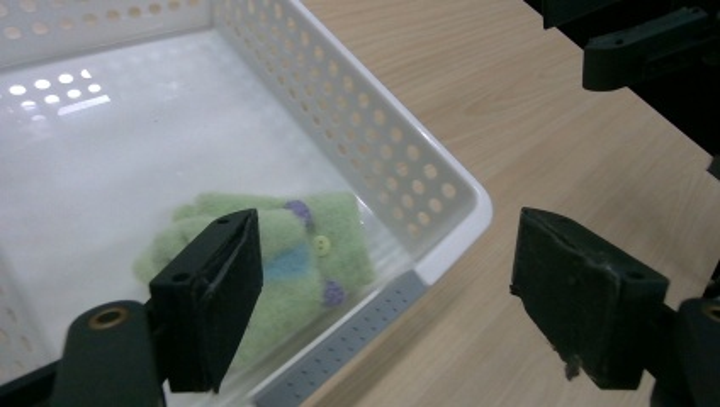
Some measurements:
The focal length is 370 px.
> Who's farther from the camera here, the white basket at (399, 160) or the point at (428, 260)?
the white basket at (399, 160)
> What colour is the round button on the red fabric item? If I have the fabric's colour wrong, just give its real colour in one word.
Green
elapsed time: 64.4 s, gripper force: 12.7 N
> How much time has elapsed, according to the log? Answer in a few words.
64.4 seconds
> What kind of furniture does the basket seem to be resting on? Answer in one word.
Table
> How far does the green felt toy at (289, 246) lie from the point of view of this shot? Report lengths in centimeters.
18.5 cm
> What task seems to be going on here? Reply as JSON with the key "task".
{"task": "picking up or placing a soft fabric item in a basket"}
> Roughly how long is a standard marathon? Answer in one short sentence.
A marathon is about 42.2 kilometres long.
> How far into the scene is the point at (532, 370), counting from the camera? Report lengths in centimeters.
23.9 cm
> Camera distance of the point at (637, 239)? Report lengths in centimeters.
33.1 cm
